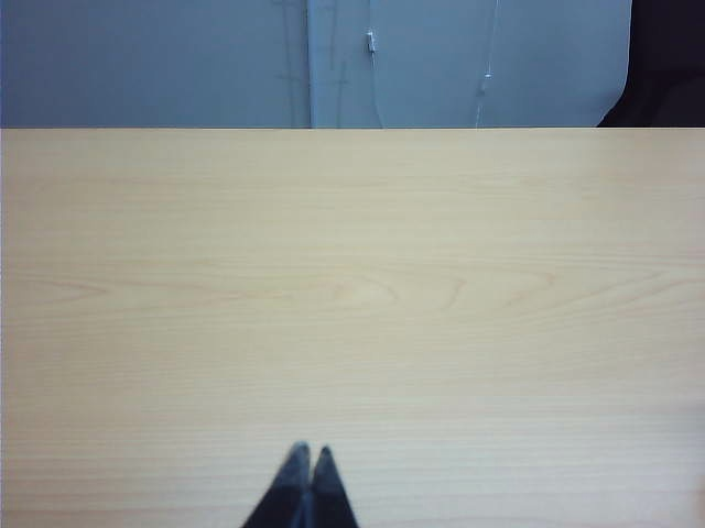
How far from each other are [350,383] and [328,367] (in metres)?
0.019

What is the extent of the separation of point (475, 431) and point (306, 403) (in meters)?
0.098

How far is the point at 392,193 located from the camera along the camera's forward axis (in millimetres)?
546

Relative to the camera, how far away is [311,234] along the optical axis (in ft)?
1.527

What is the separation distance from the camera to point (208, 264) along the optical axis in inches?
16.61

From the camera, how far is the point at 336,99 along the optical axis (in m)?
1.720

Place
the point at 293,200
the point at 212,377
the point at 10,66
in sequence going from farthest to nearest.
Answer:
the point at 10,66 → the point at 293,200 → the point at 212,377

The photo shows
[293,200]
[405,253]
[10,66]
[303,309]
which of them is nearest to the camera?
[303,309]

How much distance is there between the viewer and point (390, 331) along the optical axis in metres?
0.352

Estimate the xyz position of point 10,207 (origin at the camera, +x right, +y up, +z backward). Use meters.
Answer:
(-0.355, 0.059, -0.507)

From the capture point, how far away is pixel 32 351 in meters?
0.331

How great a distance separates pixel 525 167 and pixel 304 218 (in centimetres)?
29.1

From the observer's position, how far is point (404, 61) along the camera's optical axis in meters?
1.644

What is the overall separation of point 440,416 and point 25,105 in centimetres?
186.7

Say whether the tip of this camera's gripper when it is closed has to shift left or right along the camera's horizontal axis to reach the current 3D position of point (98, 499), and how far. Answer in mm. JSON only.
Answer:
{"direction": "left", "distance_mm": 118}

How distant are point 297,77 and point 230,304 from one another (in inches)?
56.47

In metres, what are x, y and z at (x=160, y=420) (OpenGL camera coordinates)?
(-0.114, -0.088, -0.285)

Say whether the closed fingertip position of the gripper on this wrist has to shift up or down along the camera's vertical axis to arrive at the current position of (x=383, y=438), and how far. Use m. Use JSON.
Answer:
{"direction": "down", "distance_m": 0.058}

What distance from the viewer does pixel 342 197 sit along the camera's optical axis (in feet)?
1.750

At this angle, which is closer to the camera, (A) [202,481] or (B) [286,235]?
(A) [202,481]

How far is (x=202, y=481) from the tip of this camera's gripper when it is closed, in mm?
187

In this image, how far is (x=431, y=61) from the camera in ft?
5.410

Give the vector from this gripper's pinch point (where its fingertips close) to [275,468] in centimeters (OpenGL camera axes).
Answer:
(-3.5, -6.8, -16.6)

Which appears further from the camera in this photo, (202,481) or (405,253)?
(405,253)

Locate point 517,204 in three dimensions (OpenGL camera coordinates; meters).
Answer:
(0.163, 0.064, -0.525)

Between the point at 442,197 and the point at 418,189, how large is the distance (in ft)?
0.101
